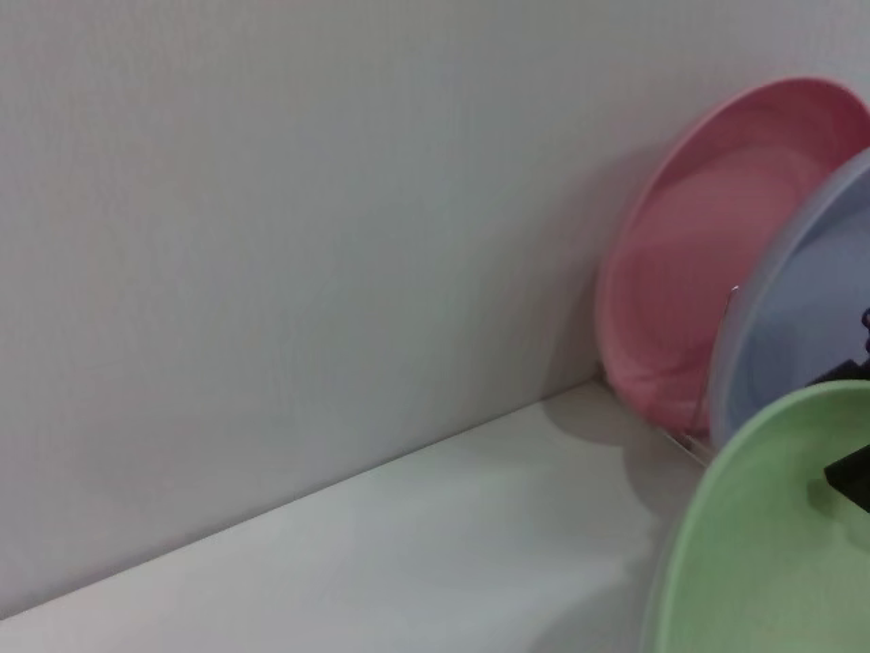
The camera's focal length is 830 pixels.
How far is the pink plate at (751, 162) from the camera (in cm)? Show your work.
True size ≈ 18.5 cm
Opposite edges: (614, 388), (813, 80)
Apparent size = √((813 − 614)² + (388 − 80)²) = 367 px
Depth = focal length × true size / apparent size = 830 × 18.5 / 367 = 41.8 cm
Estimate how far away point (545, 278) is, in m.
0.47
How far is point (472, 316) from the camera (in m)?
0.45
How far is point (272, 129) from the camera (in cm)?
33.8
